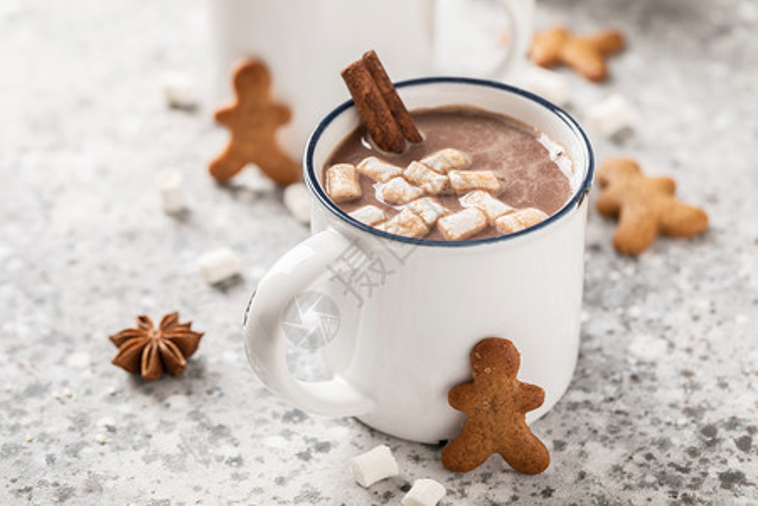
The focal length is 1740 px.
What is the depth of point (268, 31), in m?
0.602
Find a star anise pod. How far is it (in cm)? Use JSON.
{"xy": [155, 346], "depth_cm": 54.7}
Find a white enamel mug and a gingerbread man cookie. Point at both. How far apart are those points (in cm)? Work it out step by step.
White enamel mug: at (423, 290), depth ≈ 48.5 cm
Gingerbread man cookie: at (496, 414), depth ≈ 50.6 cm
Gap across the image ≈ 4.2 cm
Depth gap = 50.6 - 48.5 = 2.1 cm
Total distance = √(gap across the image² + depth gap²) = √(4.2² + 2.1²) = 4.7 cm
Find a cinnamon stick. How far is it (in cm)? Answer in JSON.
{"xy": [379, 105], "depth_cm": 52.8}
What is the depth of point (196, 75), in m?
0.690
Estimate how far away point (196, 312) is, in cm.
57.6
